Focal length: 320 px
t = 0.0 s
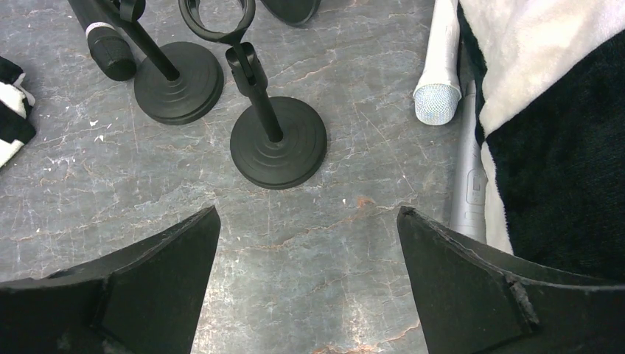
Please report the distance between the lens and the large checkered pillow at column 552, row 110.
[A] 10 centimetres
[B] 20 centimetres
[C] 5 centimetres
B
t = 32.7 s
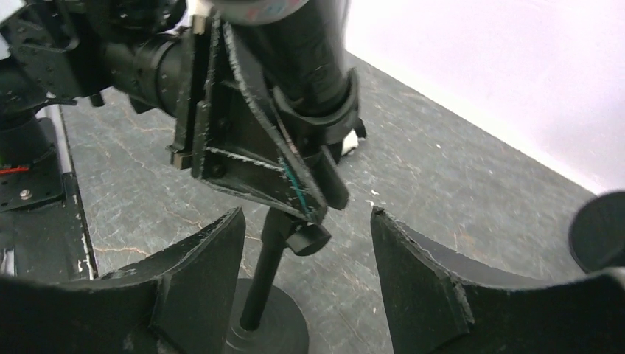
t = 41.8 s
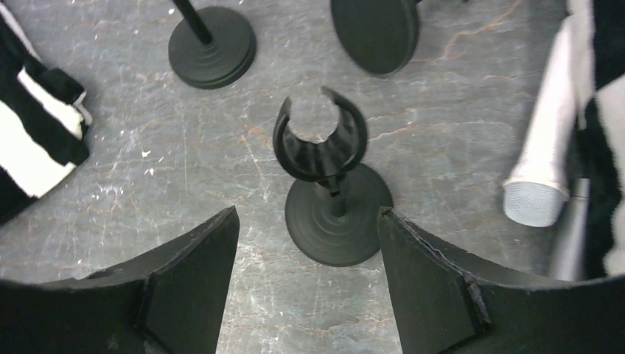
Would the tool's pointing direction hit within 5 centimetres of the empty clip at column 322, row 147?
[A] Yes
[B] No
A
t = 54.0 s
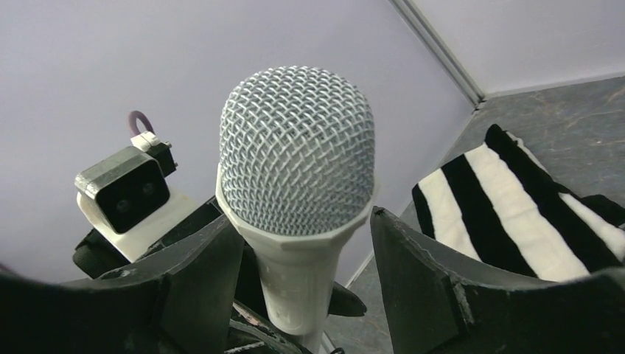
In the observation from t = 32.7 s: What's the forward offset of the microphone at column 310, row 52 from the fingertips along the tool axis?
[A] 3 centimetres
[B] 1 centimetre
A
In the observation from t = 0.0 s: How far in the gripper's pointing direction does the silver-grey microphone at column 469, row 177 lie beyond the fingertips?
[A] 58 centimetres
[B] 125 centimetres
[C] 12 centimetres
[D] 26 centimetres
C
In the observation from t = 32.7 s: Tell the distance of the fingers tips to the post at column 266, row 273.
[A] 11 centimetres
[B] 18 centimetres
A
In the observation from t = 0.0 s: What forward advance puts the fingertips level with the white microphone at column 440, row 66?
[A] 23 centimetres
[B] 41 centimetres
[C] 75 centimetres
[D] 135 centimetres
A
